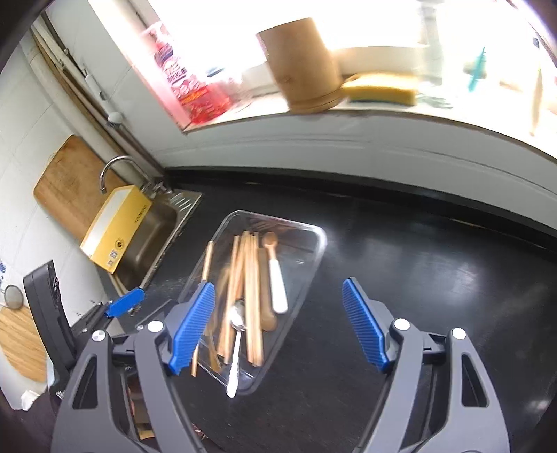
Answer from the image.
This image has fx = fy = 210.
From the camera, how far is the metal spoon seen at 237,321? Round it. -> 13 inches
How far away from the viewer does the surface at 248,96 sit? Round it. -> 15 inches
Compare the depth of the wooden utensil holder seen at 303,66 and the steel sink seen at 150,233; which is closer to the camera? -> the wooden utensil holder
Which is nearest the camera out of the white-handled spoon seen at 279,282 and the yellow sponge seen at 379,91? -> the yellow sponge
